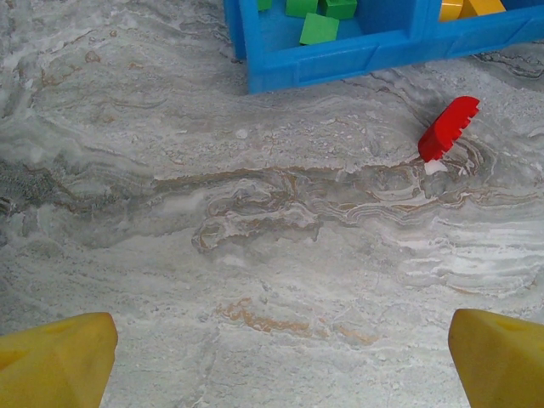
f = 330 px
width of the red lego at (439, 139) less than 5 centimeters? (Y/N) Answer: Y
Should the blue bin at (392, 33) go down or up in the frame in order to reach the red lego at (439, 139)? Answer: down
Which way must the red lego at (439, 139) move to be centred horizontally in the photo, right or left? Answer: left
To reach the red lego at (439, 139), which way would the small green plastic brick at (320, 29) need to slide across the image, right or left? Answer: right
